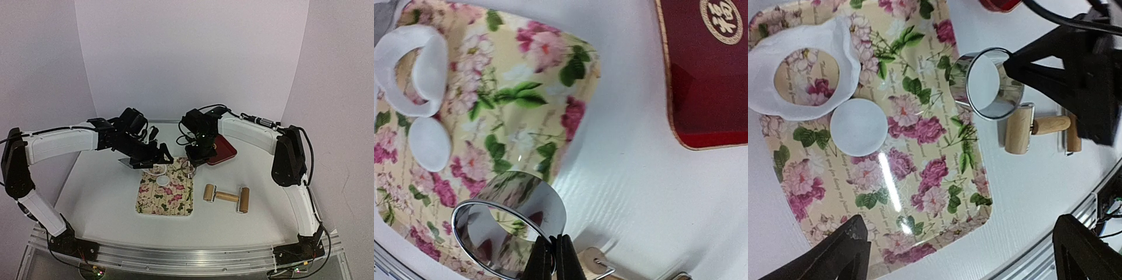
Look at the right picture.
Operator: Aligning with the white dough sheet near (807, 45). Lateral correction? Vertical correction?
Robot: 148 millimetres to the left / 64 millimetres up
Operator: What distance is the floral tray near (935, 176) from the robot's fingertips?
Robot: 168 millimetres
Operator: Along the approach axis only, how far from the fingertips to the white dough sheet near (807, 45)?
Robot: 129 millimetres
